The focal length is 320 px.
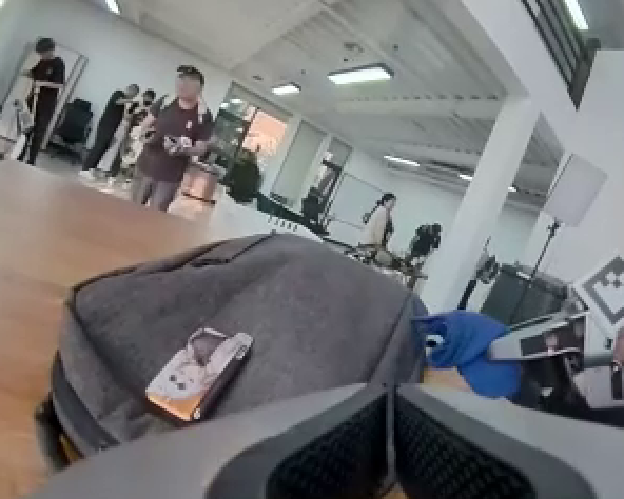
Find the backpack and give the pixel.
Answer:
(239, 314)

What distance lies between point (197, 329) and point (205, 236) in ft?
1.967

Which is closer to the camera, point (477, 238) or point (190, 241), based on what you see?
point (190, 241)

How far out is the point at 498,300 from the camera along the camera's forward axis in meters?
1.998

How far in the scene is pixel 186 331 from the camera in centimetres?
23.7

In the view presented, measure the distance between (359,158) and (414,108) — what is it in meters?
1.951

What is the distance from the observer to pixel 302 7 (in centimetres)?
263.2

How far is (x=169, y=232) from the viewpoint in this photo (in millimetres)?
729

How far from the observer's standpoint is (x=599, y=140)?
2088 millimetres

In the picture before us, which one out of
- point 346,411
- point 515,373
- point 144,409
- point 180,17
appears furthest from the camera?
point 180,17

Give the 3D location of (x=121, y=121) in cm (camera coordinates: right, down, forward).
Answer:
(-308.5, -193.7, 466.3)

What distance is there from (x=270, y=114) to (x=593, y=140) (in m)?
5.074

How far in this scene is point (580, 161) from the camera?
140.6cm

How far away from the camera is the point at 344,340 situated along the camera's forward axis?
25.6 cm

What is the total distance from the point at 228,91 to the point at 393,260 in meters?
4.190

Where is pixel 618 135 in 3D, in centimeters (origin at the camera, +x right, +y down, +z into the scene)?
(274.7, -104.0, 193.1)

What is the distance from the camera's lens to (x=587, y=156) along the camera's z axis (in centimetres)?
217.8

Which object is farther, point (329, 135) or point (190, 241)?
point (329, 135)
